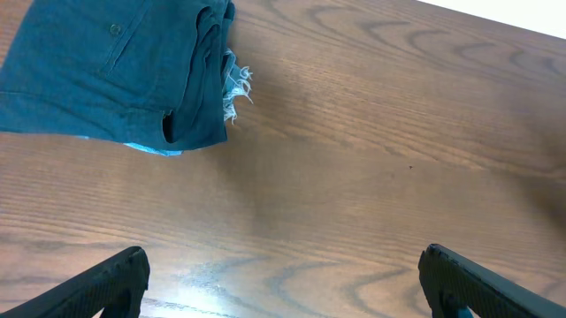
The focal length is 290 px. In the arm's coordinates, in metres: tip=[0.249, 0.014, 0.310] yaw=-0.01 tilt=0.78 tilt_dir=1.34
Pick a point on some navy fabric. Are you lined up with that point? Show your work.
Navy fabric: pixel (110, 71)
Where the gripper would land, going straight down: (235, 250)
Error right in the picture ≈ -0.171 m
Error up in the picture ≈ 0.212 m
Picture right, in the arm's axes = (cos(yaw), sin(yaw)) = (cos(-0.01), sin(-0.01)) = (1.000, -0.010)
Picture up, in the arm's axes = (-sin(yaw), cos(yaw)) = (0.010, 1.000)
Move = error right × picture right + error up × picture up = -0.171 × (1.000, -0.010) + 0.212 × (0.010, 1.000) = (-0.169, 0.214) m
Goal = tip + move = (0.249, 0.014) + (-0.169, 0.214) = (0.080, 0.228) m
Length of the move = √((-0.169)² + 0.214²) = 0.273 m
Lined up (within 0.02 m)? 0.273 ≥ 0.02, so no
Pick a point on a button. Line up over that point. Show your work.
Button: pixel (115, 29)
Where the gripper would land, going straight down: (235, 250)
Error right in the picture ≈ -0.176 m
Error up in the picture ≈ 0.274 m
Picture right, in the arm's axes = (cos(yaw), sin(yaw)) = (cos(-0.01), sin(-0.01)) = (1.000, -0.010)
Picture up, in the arm's axes = (-sin(yaw), cos(yaw)) = (0.010, 1.000)
Move = error right × picture right + error up × picture up = -0.176 × (1.000, -0.010) + 0.274 × (0.010, 1.000) = (-0.173, 0.276) m
Goal = tip + move = (0.249, 0.014) + (-0.173, 0.276) = (0.076, 0.290) m
Length of the move = √((-0.173)² + 0.276²) = 0.326 m
Lined up before the move (within 0.02 m)? 0.326 ≥ 0.02, so no
